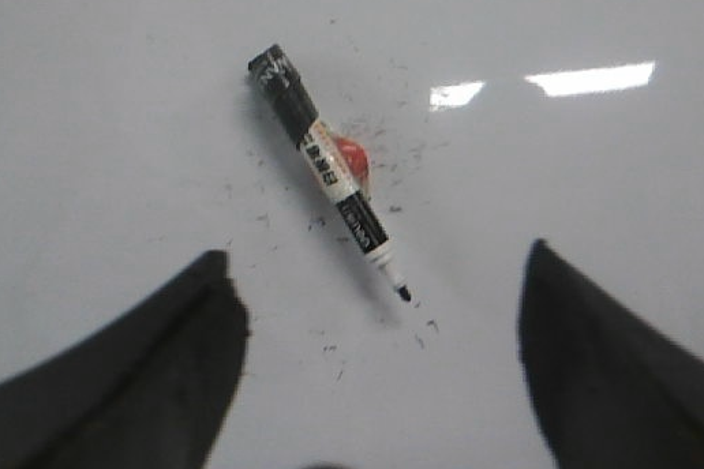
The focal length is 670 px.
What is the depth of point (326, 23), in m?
0.345
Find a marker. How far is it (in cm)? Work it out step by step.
Position in the image: (274, 75)
Endpoints: (261, 54), (407, 286)
Span in pixels = sqrt((407 - 261)^2 + (286 - 54)^2) = 274 px
True span ≈ 13.2 cm
Distance from the camera = focal length * true span / span in pixels = 670 * 13.2 / 274 = 32.3 cm
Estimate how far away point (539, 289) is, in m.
0.112
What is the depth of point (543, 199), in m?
0.346
